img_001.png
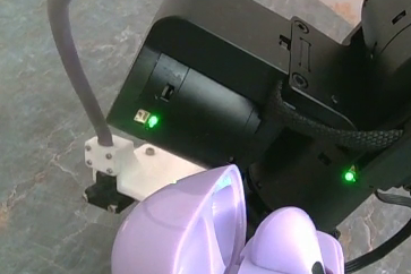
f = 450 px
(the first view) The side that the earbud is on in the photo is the right.
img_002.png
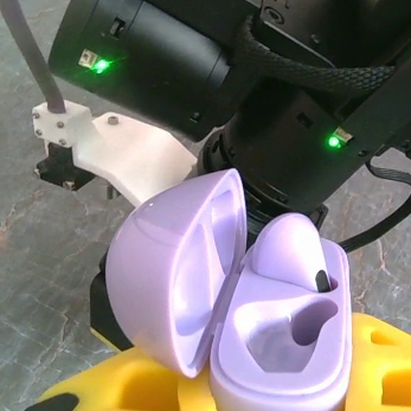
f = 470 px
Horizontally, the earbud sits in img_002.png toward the right.
